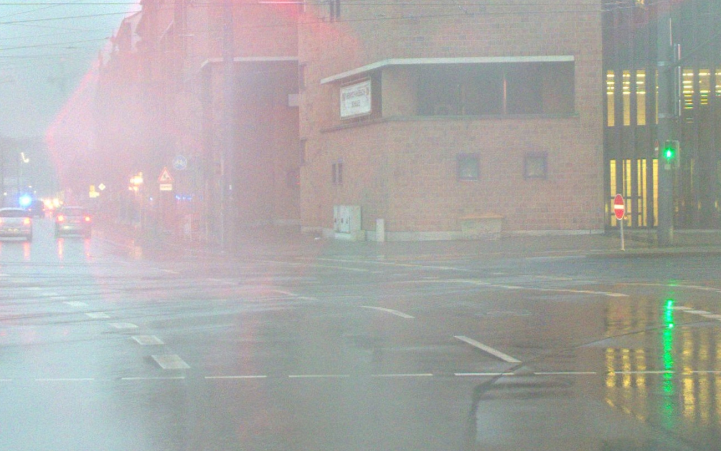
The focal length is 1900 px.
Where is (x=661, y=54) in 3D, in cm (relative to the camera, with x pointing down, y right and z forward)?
(-608, 1080, 6788)

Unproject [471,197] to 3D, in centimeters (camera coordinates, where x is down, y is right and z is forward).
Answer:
(-99, 399, 6861)

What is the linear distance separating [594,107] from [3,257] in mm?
22030

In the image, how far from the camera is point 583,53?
68199 mm

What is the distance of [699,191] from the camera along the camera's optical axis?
67059 mm

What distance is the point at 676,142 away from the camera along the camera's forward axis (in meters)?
60.3

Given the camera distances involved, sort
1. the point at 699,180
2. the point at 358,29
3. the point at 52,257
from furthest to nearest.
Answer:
the point at 358,29 → the point at 699,180 → the point at 52,257

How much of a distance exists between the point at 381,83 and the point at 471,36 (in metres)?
5.65

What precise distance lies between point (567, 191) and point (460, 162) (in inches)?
158

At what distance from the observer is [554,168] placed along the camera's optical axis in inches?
2741

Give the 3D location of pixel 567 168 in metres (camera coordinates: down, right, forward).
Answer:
(-2.05, 7.44, 68.36)

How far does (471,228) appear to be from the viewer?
68.6m

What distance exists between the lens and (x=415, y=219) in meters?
68.7

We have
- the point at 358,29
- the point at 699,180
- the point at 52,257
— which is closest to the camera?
the point at 52,257

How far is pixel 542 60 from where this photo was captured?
6872cm

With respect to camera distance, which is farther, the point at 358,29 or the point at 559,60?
the point at 358,29

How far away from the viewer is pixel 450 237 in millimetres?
68705

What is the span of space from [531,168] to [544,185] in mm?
773

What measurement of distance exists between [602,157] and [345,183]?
14.3 m

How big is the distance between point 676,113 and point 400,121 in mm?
12659

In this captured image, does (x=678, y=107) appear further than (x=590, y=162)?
No

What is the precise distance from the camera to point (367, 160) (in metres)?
74.7

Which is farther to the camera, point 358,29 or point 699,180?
point 358,29
